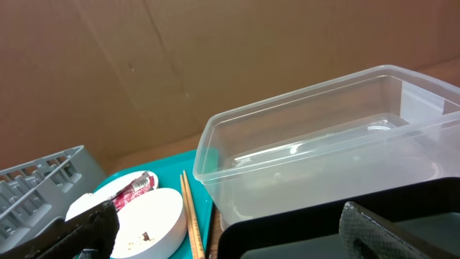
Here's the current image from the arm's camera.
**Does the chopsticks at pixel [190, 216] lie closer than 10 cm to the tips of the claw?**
no

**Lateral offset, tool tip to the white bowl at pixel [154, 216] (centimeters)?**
left 12.0 cm

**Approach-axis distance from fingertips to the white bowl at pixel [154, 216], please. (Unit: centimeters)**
21.1 cm

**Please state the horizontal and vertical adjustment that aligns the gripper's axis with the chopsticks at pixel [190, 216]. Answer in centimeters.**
left 5.7 cm, down 19.4 cm

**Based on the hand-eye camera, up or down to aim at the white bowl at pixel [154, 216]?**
down

